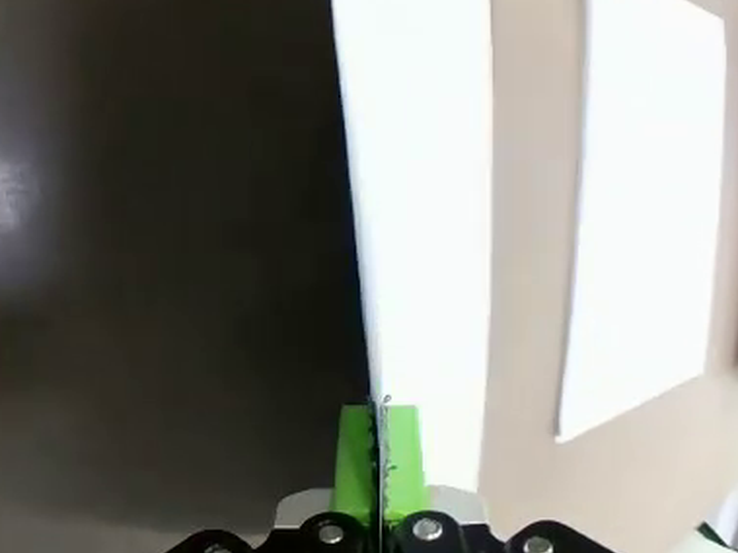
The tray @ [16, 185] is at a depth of one hundred ninety-seven millimetres.
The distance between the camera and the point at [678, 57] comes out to four hundred sixty millimetres.
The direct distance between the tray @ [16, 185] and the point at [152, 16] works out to seventy-two millimetres.
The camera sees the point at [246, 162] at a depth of two hundred forty-nine millimetres.
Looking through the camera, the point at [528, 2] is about three hundred forty-three millimetres away.
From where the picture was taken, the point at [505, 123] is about three hundred forty-five millimetres away.
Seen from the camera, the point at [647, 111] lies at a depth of four hundred thirty-eight millimetres.
